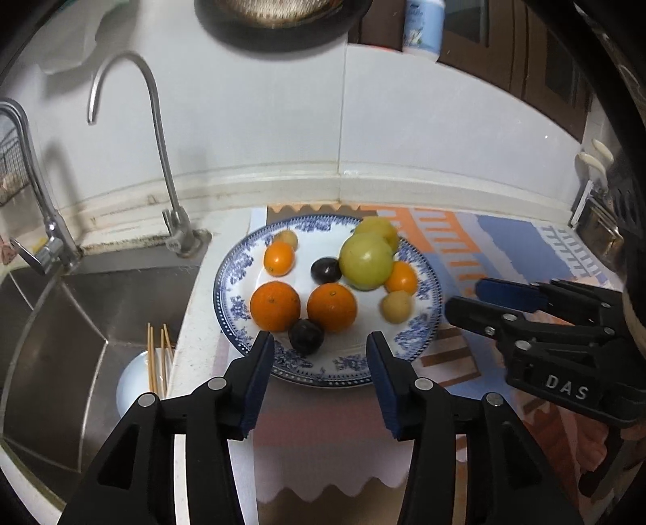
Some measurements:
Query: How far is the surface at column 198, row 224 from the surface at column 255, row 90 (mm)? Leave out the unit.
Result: 209
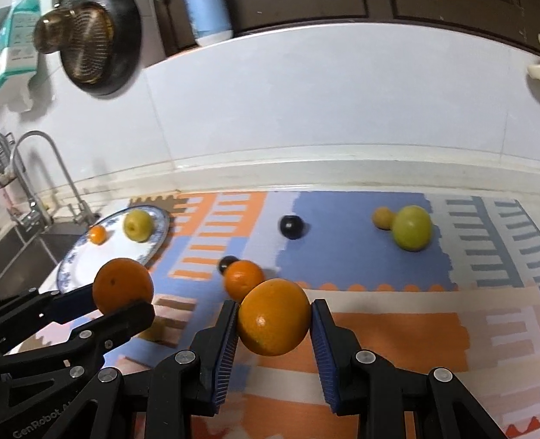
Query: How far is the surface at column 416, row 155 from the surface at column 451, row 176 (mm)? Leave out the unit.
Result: 69
